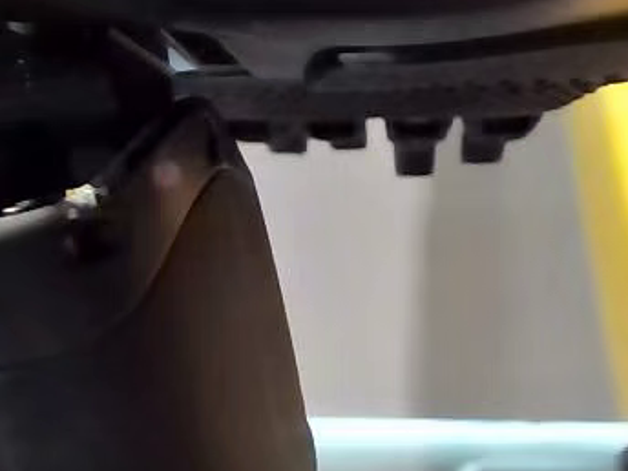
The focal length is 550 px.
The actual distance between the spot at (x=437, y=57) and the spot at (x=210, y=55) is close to 2.8 centimeters.
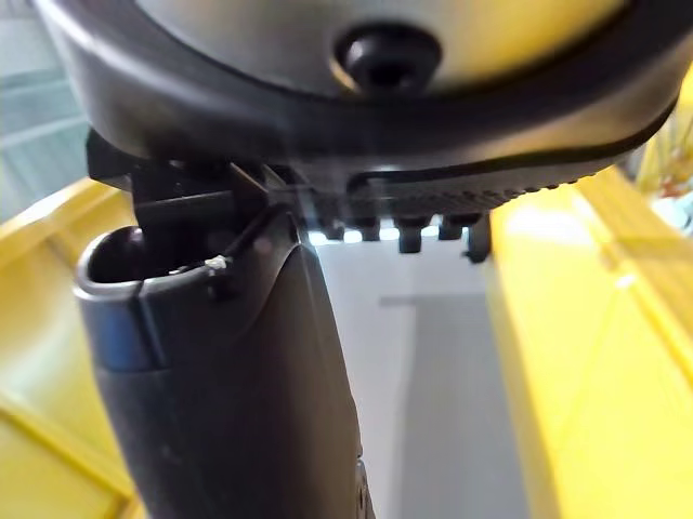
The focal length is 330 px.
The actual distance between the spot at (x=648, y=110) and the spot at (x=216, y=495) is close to 10.2 centimeters.
